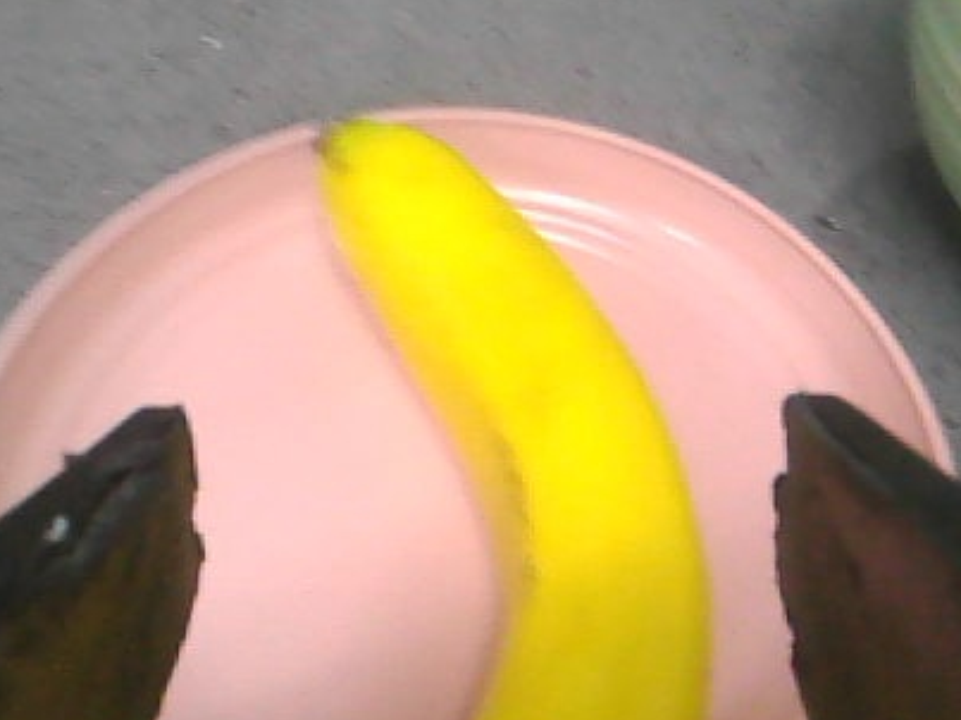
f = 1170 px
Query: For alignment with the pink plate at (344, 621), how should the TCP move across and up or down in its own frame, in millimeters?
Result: You'd move 26 millimeters left and 88 millimeters down.
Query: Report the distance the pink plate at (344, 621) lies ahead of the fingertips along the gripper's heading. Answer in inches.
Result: About 3.7 inches, forward only.
